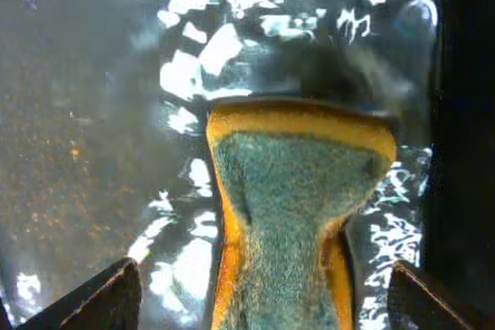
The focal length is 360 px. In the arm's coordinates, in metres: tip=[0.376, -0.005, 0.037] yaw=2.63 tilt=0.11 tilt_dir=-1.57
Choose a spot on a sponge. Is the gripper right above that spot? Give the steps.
Sponge: pixel (293, 215)
Spot straight below the gripper: (264, 251)
Gap right in the picture ≈ 0.008 m
Gap up in the picture ≈ 0.012 m
Picture right, in the arm's axes = (cos(yaw), sin(yaw)) = (cos(2.63), sin(2.63)) = (-0.872, 0.490)
Picture up, in the arm's axes = (-sin(yaw), cos(yaw)) = (-0.490, -0.872)
Move = gap right × picture right + gap up × picture up = 0.008 × (-0.872, 0.490) + 0.012 × (-0.490, -0.872) = (-0.013, -0.007) m
New position = tip + move = (0.376, -0.005) + (-0.013, -0.007) = (0.363, -0.012) m
Length of the move = √((-0.013)² + (-0.007)²) = 0.015 m
Lined up (within 0.02 m)? 0.015 < 0.02, so yes
